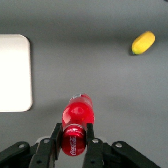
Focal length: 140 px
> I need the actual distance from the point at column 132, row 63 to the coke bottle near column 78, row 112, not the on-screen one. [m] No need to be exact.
Around 0.36 meters.
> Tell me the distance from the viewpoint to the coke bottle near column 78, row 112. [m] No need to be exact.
It's 0.19 meters away.
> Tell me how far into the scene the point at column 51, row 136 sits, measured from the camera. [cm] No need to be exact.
I'd estimate 12 centimeters.
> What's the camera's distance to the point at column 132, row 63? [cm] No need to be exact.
The point at column 132, row 63 sits about 48 centimeters away.
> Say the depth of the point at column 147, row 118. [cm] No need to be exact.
I'd estimate 50 centimeters.
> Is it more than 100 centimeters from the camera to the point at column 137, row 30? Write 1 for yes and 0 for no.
0
